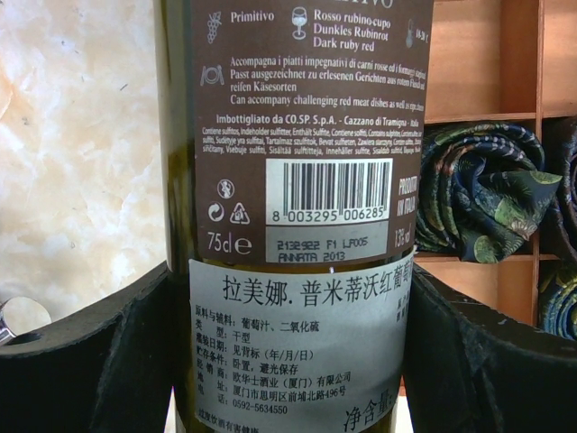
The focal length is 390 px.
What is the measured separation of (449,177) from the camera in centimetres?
20.9

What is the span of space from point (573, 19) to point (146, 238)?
336 millimetres

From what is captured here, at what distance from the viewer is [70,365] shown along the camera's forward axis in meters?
0.066

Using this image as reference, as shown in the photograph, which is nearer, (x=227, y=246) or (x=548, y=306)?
(x=227, y=246)

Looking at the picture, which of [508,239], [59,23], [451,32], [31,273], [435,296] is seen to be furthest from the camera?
[31,273]

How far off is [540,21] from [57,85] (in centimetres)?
32.6

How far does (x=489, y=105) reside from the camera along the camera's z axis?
26.3cm

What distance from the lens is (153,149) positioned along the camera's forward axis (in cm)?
29.2

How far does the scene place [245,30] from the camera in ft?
0.252

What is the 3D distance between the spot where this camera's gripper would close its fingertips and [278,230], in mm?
68

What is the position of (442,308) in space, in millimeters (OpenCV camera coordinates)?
(38, 23, 96)

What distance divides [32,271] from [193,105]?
0.302 m

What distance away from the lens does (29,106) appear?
296 mm

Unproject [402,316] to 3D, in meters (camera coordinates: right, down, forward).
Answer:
(0.031, 0.027, 0.106)

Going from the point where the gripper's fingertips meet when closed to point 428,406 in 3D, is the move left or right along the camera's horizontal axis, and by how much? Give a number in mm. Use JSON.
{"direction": "right", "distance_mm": 38}

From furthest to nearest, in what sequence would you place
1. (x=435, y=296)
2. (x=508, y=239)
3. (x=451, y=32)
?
(x=451, y=32), (x=508, y=239), (x=435, y=296)

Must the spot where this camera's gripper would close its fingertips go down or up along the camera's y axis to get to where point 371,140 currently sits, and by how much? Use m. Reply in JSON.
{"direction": "up", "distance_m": 0.036}

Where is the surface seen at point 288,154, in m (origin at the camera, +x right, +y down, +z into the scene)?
(0.000, -0.013, 0.080)

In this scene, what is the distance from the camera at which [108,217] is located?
0.989 feet

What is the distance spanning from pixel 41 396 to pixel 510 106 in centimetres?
28.0

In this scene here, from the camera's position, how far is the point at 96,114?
293mm

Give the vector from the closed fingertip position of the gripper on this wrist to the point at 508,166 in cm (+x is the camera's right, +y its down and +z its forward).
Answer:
(12.1, -4.7, 6.4)

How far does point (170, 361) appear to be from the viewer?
0.119m

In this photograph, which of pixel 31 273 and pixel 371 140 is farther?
pixel 31 273

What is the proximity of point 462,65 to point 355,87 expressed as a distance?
0.223 m

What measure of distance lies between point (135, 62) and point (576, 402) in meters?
0.311
